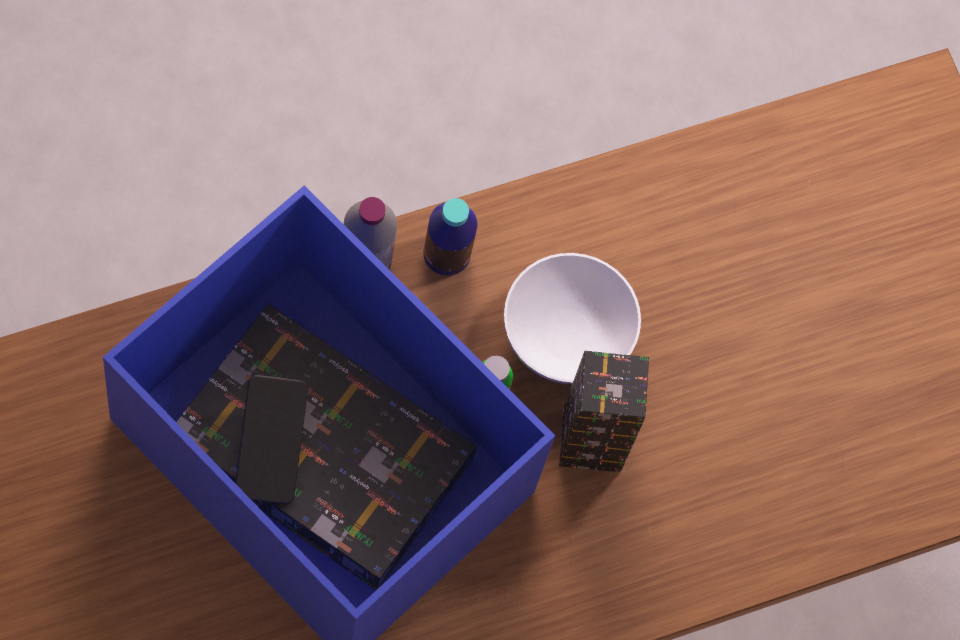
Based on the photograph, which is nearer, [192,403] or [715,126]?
[192,403]

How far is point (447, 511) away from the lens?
10.927 ft

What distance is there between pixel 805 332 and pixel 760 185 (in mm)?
195

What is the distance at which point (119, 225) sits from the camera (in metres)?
4.346

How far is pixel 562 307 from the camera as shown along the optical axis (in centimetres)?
342.6

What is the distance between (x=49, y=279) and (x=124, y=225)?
14.1 cm

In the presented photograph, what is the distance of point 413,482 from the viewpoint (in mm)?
3280

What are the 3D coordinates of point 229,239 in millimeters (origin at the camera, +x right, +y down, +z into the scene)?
(-379, -122, 4353)

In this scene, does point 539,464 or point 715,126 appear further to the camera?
point 715,126

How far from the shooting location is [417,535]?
3.312 metres

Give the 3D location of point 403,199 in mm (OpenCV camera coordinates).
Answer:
(-117, -184, 4399)

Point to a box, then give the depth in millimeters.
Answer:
[346,449], 3287 millimeters

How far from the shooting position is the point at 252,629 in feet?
10.719

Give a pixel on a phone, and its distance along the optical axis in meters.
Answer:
[271,438], 3.248 meters

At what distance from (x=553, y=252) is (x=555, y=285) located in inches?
2.09

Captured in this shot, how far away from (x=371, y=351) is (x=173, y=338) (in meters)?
0.257

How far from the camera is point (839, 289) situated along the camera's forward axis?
11.383 ft

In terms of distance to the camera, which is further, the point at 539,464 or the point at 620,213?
the point at 620,213

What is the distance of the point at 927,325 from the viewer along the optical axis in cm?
346.3
